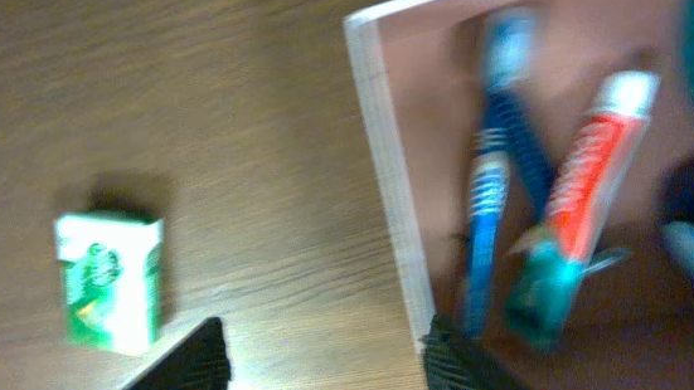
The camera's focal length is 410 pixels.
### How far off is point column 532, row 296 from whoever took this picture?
roughly 21.6 cm

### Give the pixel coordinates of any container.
column 386, row 218

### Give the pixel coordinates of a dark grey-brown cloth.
not found

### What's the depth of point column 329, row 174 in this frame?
roughly 24.6 cm

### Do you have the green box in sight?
yep

